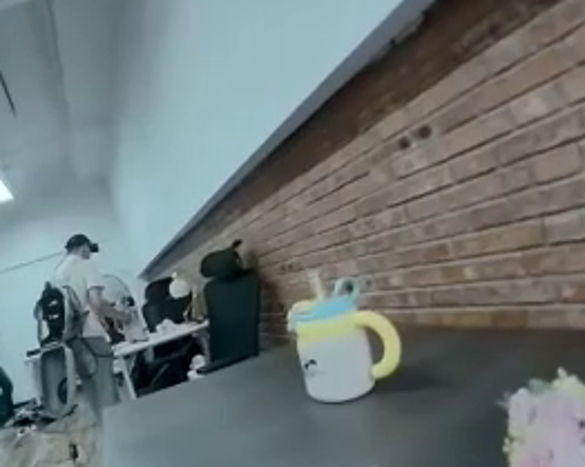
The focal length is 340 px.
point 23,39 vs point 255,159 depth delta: 41 cm
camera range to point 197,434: 50 cm
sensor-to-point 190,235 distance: 252 cm
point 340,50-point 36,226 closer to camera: Point 340,50
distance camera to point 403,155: 100 cm
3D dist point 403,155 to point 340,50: 31 cm
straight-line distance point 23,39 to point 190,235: 195 cm
